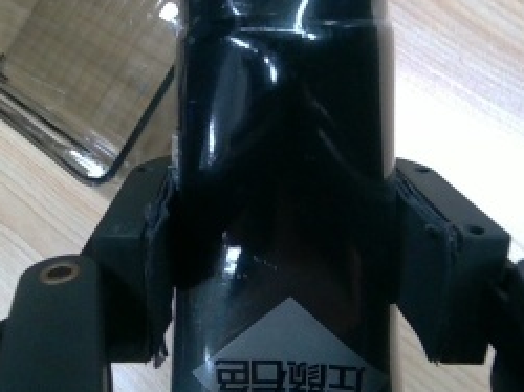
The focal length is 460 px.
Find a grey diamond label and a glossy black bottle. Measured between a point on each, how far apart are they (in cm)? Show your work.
Grey diamond label: pixel (286, 369), depth ≈ 7.6 cm
Glossy black bottle: pixel (281, 254), depth ≈ 7.6 cm
Offset across the image ≈ 1.9 cm
Depth offset = 7.6 - 7.6 = 0.0 cm
Straight-line distance = √(offset across the image² + depth offset²) = √(1.9² + 0.0²) = 1.9 cm
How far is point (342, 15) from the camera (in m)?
0.074
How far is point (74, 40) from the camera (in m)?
0.273
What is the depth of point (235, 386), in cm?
7.7
